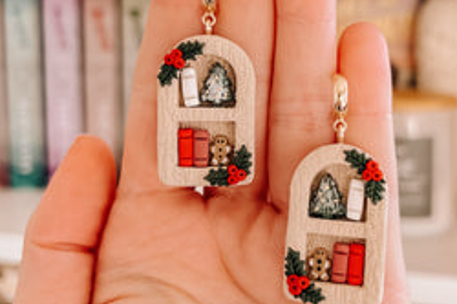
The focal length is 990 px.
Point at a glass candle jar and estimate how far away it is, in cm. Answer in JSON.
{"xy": [425, 160], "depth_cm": 77.5}
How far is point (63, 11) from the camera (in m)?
0.867
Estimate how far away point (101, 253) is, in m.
0.649
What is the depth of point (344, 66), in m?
0.622
